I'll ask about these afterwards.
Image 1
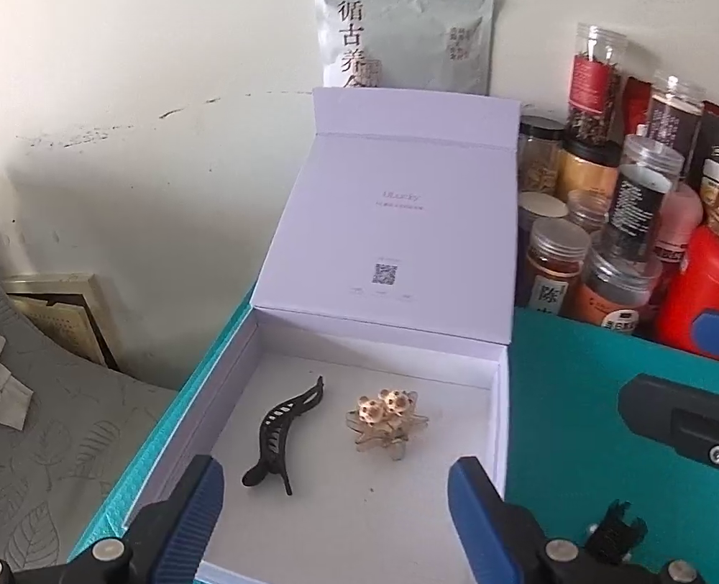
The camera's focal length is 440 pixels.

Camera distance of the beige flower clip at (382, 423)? 32.4 centimetres
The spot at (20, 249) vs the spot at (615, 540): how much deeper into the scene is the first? 47.4 centimetres
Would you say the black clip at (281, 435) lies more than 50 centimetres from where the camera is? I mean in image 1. No
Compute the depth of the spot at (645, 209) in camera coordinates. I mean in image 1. 34.5 centimetres
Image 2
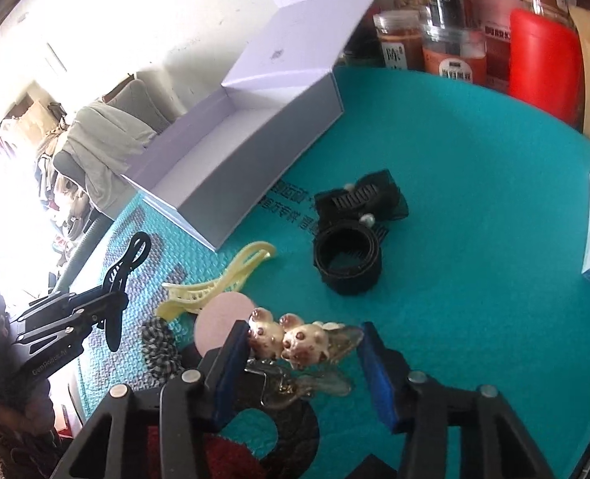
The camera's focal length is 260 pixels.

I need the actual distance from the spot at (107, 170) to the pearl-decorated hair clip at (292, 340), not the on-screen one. 93.4 centimetres
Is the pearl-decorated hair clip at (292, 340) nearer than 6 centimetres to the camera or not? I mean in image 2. No
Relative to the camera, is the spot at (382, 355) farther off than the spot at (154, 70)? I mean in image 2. No
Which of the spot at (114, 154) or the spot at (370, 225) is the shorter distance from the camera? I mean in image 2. The spot at (370, 225)
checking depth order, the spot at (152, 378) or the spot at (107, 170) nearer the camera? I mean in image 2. The spot at (152, 378)
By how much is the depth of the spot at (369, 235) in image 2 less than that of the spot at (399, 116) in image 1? 31.4 centimetres
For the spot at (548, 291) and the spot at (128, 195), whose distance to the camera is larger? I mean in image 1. The spot at (128, 195)
